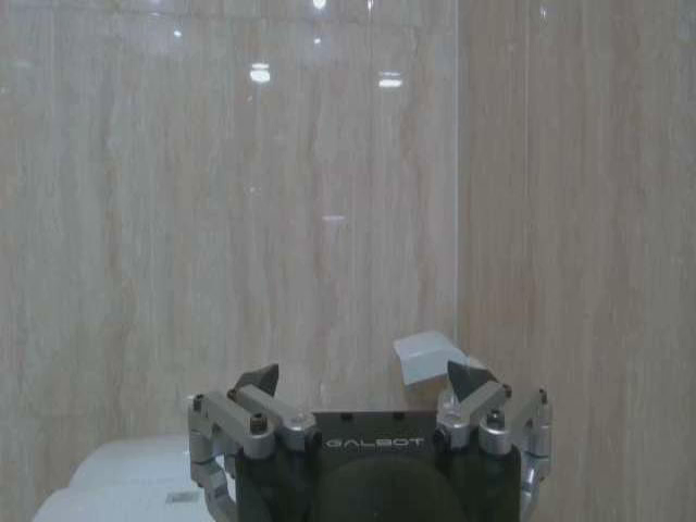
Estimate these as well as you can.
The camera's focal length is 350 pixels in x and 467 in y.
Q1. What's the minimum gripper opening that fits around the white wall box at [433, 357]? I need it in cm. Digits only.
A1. 9.9

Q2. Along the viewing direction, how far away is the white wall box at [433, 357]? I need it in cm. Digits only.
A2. 60.2

